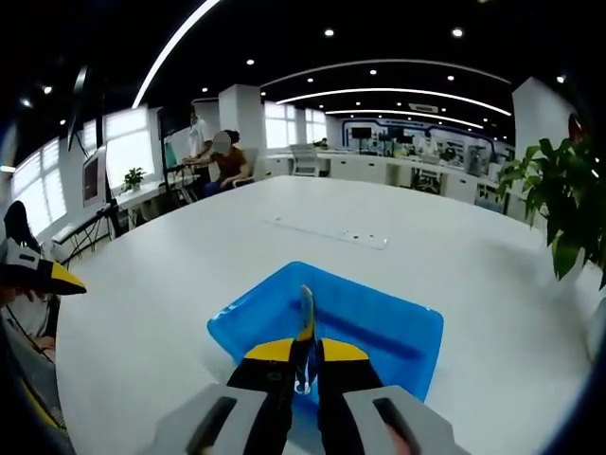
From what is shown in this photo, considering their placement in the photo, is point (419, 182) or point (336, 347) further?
point (419, 182)

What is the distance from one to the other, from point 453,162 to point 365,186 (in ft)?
13.489

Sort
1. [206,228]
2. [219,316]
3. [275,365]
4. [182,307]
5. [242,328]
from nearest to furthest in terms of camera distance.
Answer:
[275,365], [219,316], [242,328], [182,307], [206,228]

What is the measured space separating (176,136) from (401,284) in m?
4.373

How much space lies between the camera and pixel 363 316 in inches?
7.24

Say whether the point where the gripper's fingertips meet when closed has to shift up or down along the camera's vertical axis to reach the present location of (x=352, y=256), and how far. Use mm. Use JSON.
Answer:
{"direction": "up", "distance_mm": 36}

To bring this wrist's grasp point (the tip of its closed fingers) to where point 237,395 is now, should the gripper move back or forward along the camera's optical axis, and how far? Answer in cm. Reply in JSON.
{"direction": "back", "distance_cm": 7.8}

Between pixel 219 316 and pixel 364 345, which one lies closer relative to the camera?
pixel 219 316

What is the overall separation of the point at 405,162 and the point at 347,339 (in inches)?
100.43

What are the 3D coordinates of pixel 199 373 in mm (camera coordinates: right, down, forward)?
(-104, 129, 143)

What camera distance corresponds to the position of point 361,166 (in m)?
2.275

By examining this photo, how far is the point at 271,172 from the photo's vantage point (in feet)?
10.492

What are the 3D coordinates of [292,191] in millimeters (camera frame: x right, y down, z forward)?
(-52, -182, 728)

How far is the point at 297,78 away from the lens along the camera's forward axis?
10.059 feet

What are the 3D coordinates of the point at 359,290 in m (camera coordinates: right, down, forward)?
(0.050, 0.047, 0.181)

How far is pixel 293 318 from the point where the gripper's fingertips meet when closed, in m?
0.089

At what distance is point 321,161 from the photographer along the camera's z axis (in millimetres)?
2693

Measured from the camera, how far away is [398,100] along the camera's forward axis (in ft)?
11.636

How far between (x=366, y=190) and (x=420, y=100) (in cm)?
441.4

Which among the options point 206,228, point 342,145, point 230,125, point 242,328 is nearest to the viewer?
point 242,328

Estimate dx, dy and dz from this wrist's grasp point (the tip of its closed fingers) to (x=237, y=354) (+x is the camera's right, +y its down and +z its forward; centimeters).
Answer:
(-5.4, 2.1, -0.2)

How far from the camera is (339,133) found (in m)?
5.230

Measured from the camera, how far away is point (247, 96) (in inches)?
126.87

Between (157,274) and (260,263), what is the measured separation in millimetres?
200

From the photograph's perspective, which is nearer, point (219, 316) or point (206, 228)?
point (219, 316)

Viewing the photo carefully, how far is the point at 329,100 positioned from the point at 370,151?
188.2 cm

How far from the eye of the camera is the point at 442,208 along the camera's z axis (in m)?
0.553
